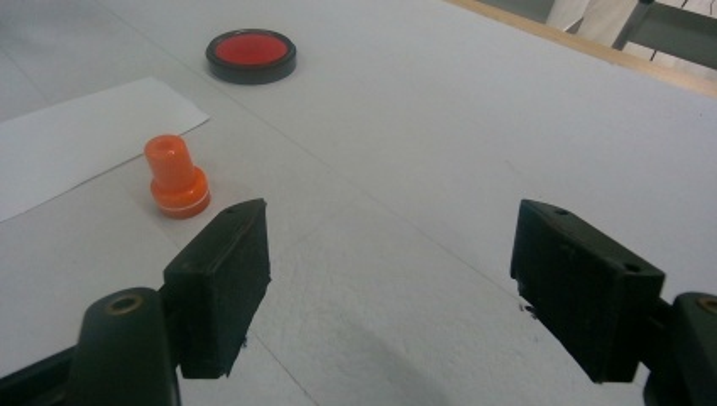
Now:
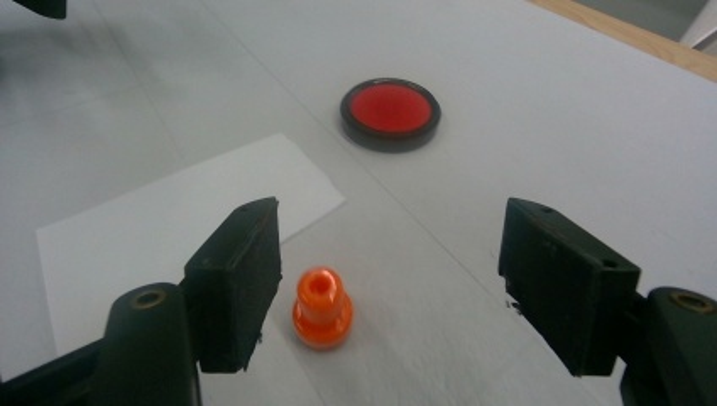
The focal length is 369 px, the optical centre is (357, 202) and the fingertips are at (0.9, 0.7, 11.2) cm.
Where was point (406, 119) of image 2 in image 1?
[265, 55]
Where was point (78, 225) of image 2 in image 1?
out of view
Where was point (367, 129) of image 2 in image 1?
[231, 65]
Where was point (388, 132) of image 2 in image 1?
[248, 65]
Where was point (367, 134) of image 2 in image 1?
[230, 69]
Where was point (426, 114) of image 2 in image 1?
[283, 50]
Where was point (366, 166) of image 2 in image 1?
[230, 95]
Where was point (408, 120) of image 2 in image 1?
[266, 56]
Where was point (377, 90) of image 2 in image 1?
[240, 38]
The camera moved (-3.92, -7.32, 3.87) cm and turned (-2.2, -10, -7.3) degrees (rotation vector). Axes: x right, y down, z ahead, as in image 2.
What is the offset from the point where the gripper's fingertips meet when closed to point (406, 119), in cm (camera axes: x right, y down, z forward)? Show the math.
In image 1: (265, 55)
Lens distortion: small
With the camera's turn undone = (265, 55) rotated by (2.2, 10, 7.3) degrees = (350, 36)
Disparity in y = 36 - 119 = -83 px
Pixels from centre = 36 - 202 = -166 px
Depth = (focal length * move down - pixels from centre * move ahead) / disparity = (369 * (-7.32) - (-166) * 3.87) / (-83) = (-2701.08 - (-642.42)) / (-83) = -2058.66 / (-83) = 24.8 cm
Right of the camera = (x - centre x) * depth / focal length = (406 - 357) * 24.8 / 369 = 3.3 cm
Down from the camera = (y - centre y) * depth / focal length = (119 - 202) * 24.8 / 369 = -5.6 cm
From the fingertips = (right, down, depth) - fingertips = (3.3, -5.6, 24.8) - (0.9, 0.7, 11.2) = (2.4, -6.3, 13.6) cm
Between the fingers? no
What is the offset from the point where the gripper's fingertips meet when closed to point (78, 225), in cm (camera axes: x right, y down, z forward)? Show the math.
In image 1: out of view, so can't triangulate
Depth ≈ 20.1 cm
Right of the camera ≈ -15.4 cm
Down from the camera ≈ 1.3 cm
From the fingertips = (right, down, depth) - fingertips = (-15.4, 1.3, 20.1) - (0.9, 0.7, 11.2) = (-16.3, 0.6, 8.9) cm
Between the fingers? no
